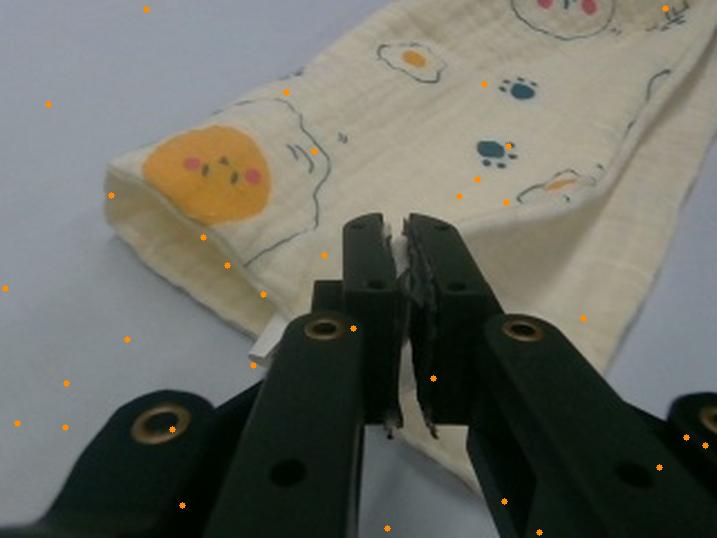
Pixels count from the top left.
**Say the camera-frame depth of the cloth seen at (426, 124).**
around 7.9 in

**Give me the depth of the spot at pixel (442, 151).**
around 7.6 in

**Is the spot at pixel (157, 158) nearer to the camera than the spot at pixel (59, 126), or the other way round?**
the spot at pixel (157, 158)

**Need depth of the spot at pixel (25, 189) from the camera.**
around 6.6 in

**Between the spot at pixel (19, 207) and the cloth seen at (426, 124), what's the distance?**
around 6.0 in

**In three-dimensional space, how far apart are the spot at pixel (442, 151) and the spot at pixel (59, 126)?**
around 5.9 in

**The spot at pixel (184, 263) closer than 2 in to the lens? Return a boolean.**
false

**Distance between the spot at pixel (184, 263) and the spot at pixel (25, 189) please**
around 2.8 in

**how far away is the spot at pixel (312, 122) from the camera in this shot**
around 7.3 in

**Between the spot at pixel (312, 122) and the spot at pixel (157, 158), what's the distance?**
around 2.5 in

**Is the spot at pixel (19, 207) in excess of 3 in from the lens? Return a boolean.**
true

